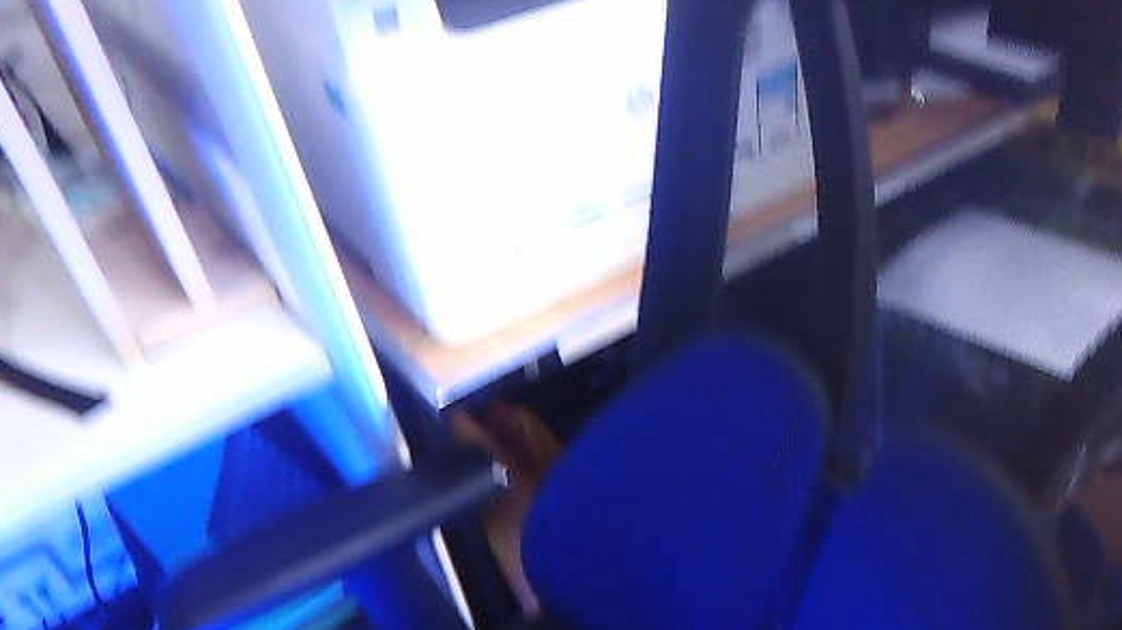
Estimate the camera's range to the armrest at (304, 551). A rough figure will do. 70 centimeters
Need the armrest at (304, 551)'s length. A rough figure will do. 26 centimeters
